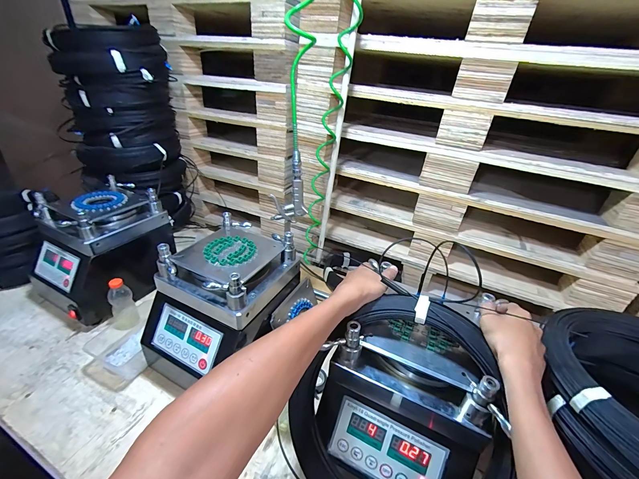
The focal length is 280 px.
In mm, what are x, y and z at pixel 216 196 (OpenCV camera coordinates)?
(-470, -196, 1289)

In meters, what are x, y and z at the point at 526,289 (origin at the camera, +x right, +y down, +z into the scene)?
(0.635, 0.155, 0.872)

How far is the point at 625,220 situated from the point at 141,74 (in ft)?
4.629

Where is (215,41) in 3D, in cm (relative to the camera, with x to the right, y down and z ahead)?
(-38.4, -73.4, 105.0)

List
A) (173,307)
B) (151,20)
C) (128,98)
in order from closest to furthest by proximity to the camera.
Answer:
1. (173,307)
2. (128,98)
3. (151,20)

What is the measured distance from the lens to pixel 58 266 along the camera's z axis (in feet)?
2.328

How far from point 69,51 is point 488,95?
1.205 m

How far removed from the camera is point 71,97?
0.913 meters

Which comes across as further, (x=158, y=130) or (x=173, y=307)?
(x=158, y=130)

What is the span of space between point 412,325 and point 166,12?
1290 millimetres

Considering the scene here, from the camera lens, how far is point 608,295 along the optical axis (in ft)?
2.496

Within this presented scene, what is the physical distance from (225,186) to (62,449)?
109.7 centimetres

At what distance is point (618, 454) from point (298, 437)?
0.382m

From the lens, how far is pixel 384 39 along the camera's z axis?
2.474ft

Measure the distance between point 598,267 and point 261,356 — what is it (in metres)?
0.932

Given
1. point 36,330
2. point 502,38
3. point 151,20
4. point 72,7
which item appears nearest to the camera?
point 502,38

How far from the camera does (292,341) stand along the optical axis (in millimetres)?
293

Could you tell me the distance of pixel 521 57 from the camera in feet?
2.086

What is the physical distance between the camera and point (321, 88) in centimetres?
88.5

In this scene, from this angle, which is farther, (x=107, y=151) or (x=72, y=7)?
(x=72, y=7)

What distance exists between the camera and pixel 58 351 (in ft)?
2.202

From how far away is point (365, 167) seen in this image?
0.949 m
